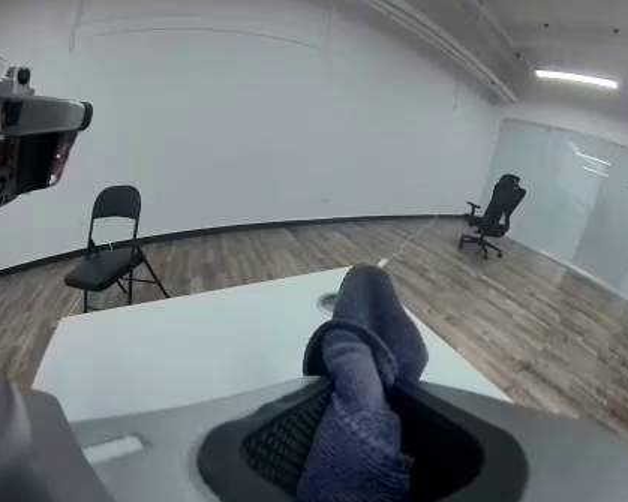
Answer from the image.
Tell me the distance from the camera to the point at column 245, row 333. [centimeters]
31 cm
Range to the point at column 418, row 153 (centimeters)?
301 cm
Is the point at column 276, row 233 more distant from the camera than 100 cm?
yes
